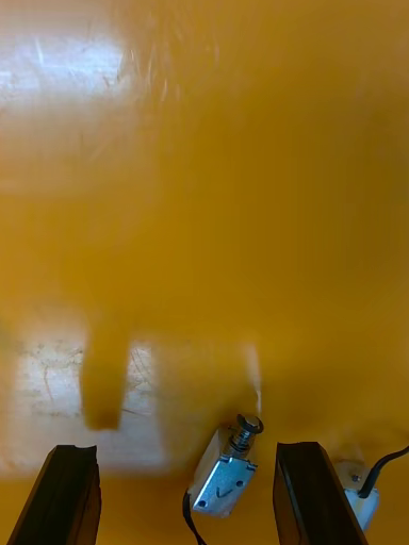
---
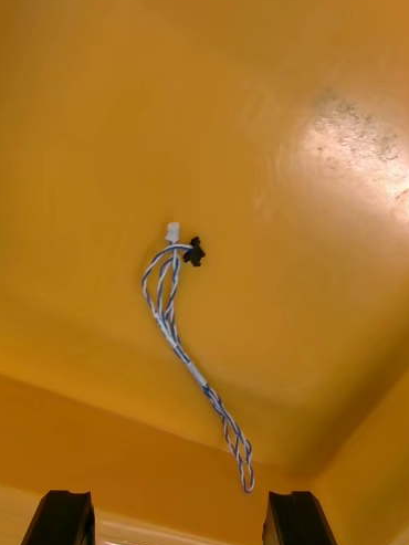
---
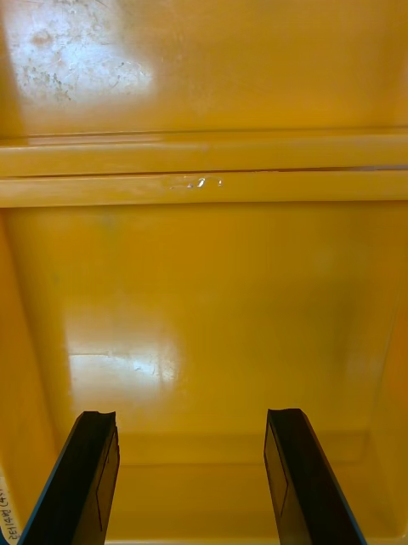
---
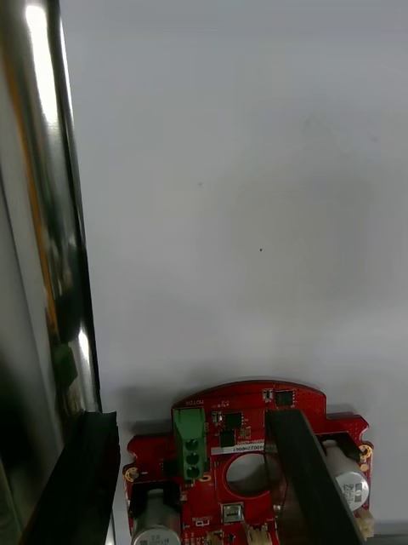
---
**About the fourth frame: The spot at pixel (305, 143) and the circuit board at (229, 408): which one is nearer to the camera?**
spot at pixel (305, 143)

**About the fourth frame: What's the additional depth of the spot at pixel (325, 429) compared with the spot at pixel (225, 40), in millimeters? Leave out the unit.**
39

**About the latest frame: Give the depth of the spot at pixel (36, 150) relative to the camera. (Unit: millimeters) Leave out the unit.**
82

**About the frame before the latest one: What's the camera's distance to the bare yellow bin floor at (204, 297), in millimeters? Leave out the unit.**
263

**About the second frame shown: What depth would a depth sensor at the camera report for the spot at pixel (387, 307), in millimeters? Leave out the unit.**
256

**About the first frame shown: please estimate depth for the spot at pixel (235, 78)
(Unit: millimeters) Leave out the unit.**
79

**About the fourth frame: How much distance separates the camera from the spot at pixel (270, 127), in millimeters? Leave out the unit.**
87

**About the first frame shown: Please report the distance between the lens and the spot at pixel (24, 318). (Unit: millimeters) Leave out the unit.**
99

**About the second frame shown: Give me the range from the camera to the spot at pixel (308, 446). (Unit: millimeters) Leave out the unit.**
290

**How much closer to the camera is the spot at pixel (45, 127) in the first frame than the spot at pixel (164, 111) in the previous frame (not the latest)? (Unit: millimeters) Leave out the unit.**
136

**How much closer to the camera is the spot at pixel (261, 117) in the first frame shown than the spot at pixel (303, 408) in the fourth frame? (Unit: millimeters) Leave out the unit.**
34

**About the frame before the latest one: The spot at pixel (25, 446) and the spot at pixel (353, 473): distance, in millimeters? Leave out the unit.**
302

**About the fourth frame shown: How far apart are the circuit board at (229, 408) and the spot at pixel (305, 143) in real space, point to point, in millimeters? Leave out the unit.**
88

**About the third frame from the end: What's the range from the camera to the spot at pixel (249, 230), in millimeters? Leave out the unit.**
223

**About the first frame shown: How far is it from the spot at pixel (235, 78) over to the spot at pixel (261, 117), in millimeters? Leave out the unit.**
9

